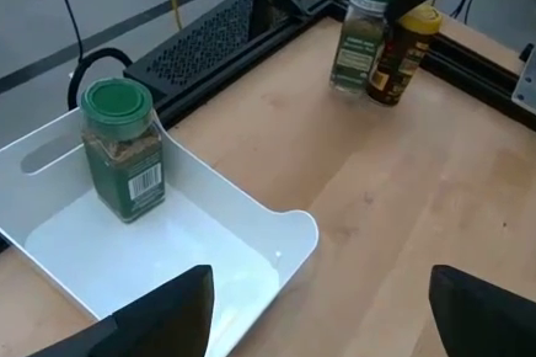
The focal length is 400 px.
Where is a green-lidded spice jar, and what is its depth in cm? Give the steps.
Pixel: (360, 41)
Opposite edges: (341, 36), (380, 46)
Apparent size = sqrt((380 - 341)^2 + (46 - 36)^2) = 40 px
Physical size: about 4.6 cm
Distance from the camera = focal length * physical size / apparent size = 400 * 4.6 / 40 = 46.0 cm
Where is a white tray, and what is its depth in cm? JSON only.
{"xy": [106, 259], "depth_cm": 30.6}
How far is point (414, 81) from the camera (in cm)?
53.3
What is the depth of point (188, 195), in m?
0.347
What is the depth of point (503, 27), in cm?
249.4
